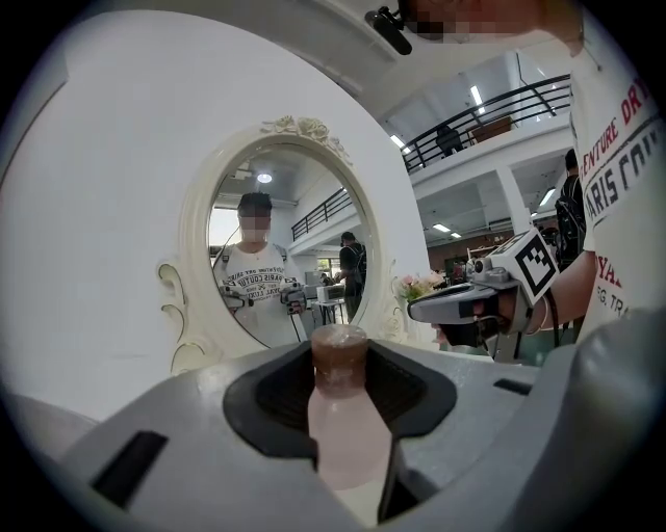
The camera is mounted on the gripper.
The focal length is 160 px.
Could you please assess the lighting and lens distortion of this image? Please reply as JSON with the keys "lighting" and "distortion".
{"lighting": "bright indoor lighting", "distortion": "strong wide-angle, fisheye-style distortion with dark corners"}

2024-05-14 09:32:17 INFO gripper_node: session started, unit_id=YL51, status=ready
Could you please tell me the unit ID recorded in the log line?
The unit ID is YL51.

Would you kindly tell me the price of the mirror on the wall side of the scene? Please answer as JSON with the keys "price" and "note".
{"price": null, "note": "The price of the mirror can't be told from this photo."}

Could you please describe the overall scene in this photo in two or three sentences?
A gripper's dark jaws hold a small bottle in front of a white wall and an ornate, cream-framed mirror. A person in a white T-shirt with printed lettering stands at the right, with another handheld device nearby, and is reflected in the mirror. Behind them is a bright indoor space with an upper level, a black railing and ceiling lights.

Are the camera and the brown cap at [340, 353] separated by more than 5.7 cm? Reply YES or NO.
YES

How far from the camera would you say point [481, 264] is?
17.5 cm

